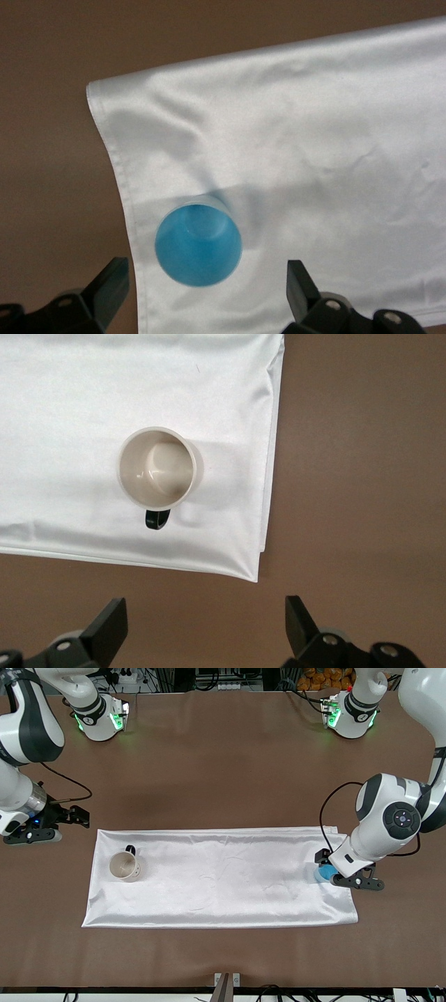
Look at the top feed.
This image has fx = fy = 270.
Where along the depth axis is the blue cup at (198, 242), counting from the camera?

310mm.

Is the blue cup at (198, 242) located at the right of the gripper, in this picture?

Nope.

